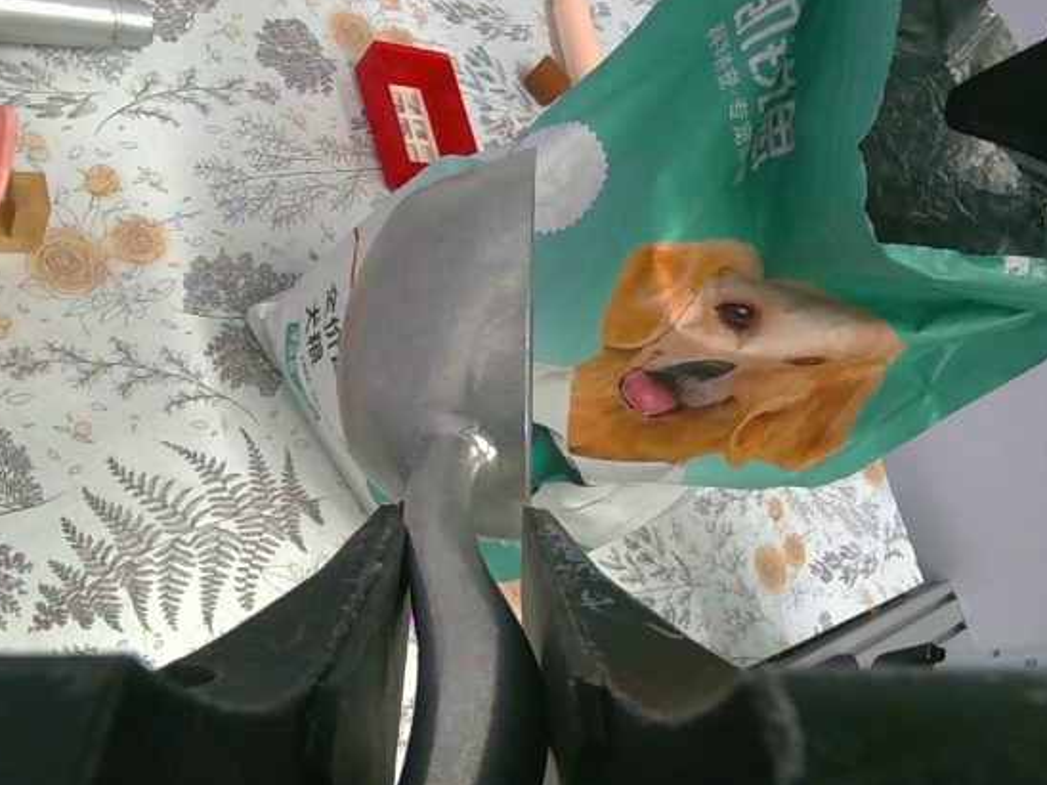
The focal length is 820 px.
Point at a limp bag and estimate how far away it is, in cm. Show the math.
Pixel: (763, 344)
Edges: (638, 29), (882, 453)
Size in pixels = sqrt((882 - 638)**2 + (453 - 29)**2) = 489 px
Real size ~ 17.2 cm
Depth = focal length * real size / size in pixels = 820 * 17.2 / 489 = 28.8 cm
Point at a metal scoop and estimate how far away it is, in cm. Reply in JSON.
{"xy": [436, 316], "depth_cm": 15.6}
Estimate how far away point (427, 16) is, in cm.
65.1
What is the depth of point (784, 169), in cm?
26.0
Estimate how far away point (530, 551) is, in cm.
13.0
